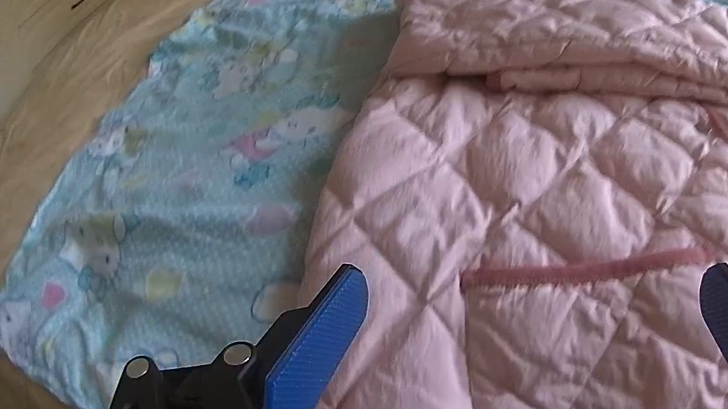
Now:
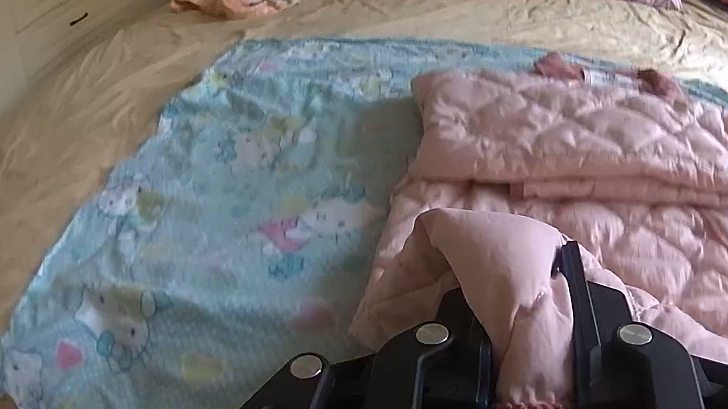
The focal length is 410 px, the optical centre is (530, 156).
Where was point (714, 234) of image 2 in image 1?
[720, 132]
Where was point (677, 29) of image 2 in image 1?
out of view
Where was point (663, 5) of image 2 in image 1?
out of view
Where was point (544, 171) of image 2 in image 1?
[522, 59]
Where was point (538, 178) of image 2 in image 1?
[516, 67]
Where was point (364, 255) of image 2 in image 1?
[331, 157]
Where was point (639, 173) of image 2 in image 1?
[630, 60]
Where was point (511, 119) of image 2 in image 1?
[489, 11]
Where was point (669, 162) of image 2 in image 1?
[663, 49]
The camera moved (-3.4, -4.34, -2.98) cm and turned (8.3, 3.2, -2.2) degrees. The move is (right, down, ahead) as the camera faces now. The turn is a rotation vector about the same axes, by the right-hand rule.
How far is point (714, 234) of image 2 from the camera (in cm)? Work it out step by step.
Match in image 1: (720, 132)
Lens distortion: too large to triangulate
Depth by eye ≈ 36.2 cm
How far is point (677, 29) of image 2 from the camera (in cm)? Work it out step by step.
Match in image 1: out of view, so can't triangulate
Depth by eye ≈ 112.9 cm
